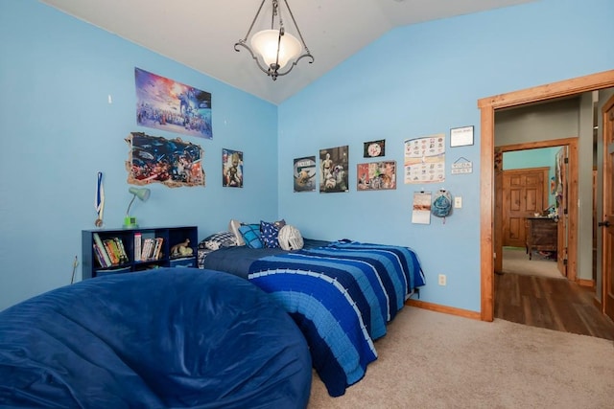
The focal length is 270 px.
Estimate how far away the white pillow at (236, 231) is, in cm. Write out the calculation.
Endpoints: (233, 219), (238, 245)
True size ~ 35.6 cm
Size in the image = sqrt((238 - 233)**2 + (245 - 219)**2) = 26 px
Distance from the camera = focal length * true size / size in the image = 270 * 35.6 / 26 = 369.7 cm
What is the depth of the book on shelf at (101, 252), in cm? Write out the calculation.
Endpoints: (93, 233), (108, 267)
True size ~ 32.9 cm
Size in the image = sqrt((108 - 93)**2 + (267 - 233)**2) = 37 px
Distance from the camera = focal length * true size / size in the image = 270 * 32.9 / 37 = 240.1 cm
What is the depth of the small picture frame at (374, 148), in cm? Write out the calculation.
Endpoints: (363, 148), (385, 148)
True size ~ 27.9 cm
Size in the image = 385 - 363 = 22 px
Distance from the camera = focal length * true size / size in the image = 270 * 27.9 / 22 = 342.4 cm
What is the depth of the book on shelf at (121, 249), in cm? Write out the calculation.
Endpoints: (118, 237), (124, 263)
True size ~ 25.1 cm
Size in the image = sqrt((124 - 118)**2 + (263 - 237)**2) = 27 px
Distance from the camera = focal length * true size / size in the image = 270 * 25.1 / 27 = 251.0 cm
